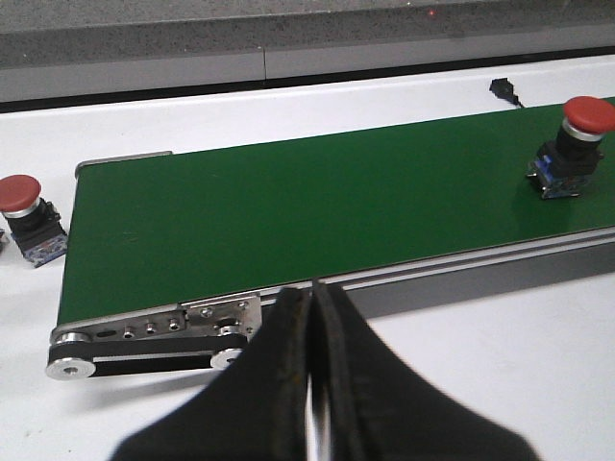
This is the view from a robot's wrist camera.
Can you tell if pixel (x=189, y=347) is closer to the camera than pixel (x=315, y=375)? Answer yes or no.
no
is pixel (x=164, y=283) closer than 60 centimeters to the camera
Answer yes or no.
yes
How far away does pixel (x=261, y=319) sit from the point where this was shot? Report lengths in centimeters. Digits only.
33.5
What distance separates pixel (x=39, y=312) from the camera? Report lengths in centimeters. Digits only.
37.7
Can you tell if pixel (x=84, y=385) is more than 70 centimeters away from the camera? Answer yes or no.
no
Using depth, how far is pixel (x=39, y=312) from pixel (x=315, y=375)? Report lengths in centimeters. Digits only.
34.5
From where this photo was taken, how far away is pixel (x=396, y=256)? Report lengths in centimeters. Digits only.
33.8
